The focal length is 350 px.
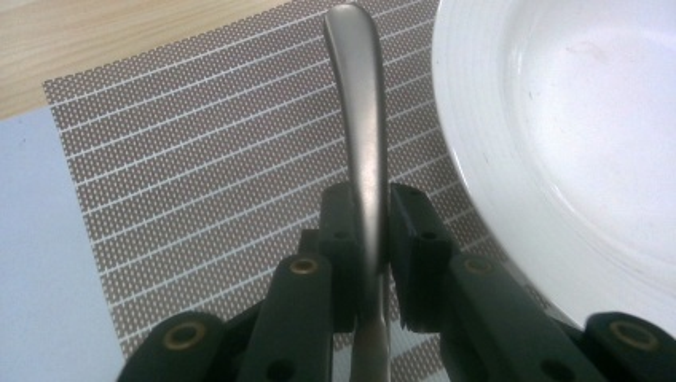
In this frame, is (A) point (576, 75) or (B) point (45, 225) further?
(A) point (576, 75)

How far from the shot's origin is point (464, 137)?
0.11m

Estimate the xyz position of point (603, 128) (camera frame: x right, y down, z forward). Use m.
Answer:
(0.116, -0.028, 0.150)

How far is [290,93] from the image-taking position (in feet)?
0.50

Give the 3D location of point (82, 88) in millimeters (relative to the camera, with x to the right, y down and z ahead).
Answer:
(-110, -44, 147)

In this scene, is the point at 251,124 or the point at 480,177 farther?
the point at 251,124

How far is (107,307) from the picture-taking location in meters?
0.12

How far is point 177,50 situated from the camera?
154 mm

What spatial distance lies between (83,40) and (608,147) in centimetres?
25.0

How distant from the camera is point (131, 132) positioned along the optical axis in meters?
0.14

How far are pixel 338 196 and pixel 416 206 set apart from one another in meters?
0.02

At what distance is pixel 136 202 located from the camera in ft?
0.45

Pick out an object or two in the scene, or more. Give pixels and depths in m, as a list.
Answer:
- striped placemat [198, 159]: 0.142 m
- grey metal utensil [356, 120]: 0.096 m

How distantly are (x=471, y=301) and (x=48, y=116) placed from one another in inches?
6.83

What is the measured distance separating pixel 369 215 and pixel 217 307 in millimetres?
73

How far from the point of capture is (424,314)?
0.08 metres

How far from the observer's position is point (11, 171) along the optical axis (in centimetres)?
13.6

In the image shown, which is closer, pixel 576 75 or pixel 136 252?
pixel 136 252
